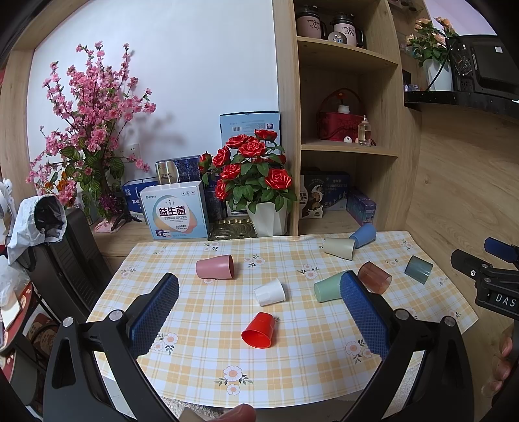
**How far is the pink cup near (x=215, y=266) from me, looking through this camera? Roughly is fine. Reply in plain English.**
The camera is 55 cm from the pink cup near (x=215, y=266).

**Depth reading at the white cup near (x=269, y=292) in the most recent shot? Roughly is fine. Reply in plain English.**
Somewhere near 46 cm.

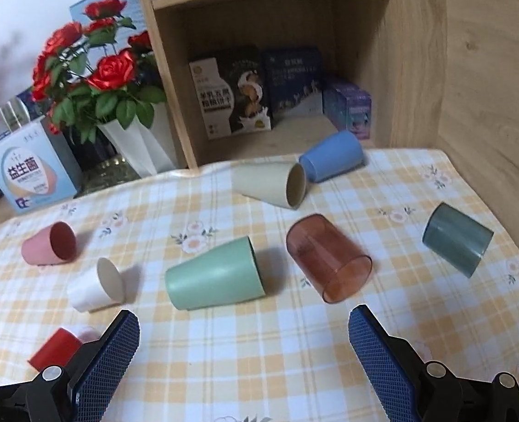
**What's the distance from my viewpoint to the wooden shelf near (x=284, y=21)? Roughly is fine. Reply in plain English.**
Estimated at 67 cm.

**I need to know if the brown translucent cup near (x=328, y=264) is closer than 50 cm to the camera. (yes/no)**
yes

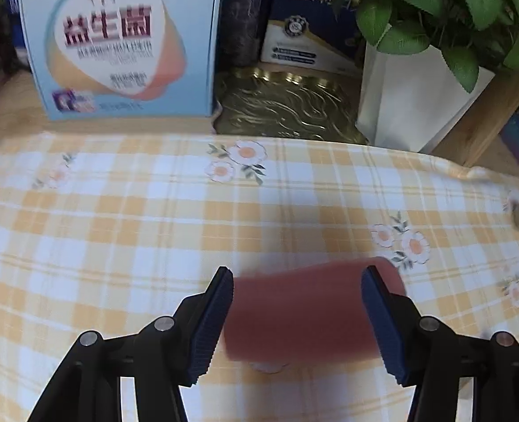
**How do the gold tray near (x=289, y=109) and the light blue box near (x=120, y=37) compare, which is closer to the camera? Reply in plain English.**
Pretty sure it's the light blue box.

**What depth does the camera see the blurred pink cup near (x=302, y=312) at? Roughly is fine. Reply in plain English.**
14 cm or so.

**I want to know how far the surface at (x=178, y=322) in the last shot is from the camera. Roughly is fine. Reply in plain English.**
About 7 cm from the camera.

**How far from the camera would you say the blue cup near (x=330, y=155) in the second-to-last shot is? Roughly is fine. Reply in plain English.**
I'd estimate 47 cm.

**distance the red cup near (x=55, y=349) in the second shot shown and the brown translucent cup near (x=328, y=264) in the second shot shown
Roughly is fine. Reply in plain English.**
Estimated: 33 cm.

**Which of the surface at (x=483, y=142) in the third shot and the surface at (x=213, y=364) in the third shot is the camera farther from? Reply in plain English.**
the surface at (x=483, y=142) in the third shot

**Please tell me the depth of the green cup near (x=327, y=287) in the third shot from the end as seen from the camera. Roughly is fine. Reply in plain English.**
46 cm, roughly.

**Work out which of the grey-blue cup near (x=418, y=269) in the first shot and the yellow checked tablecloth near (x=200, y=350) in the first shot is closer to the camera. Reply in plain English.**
It's the yellow checked tablecloth.

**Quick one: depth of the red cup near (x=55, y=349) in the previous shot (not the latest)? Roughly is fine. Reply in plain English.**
23 cm.

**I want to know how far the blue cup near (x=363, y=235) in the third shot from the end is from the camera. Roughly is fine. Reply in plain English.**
Somewhere near 66 cm.

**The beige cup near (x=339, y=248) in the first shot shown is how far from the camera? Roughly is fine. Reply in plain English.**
Its depth is about 62 cm.

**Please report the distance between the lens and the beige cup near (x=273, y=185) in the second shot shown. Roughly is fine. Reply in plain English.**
Close to 42 cm.

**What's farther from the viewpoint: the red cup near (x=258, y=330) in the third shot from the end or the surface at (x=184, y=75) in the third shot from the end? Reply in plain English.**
The more distant is the surface at (x=184, y=75) in the third shot from the end.

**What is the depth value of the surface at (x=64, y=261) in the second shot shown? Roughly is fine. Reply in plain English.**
40 cm, roughly.

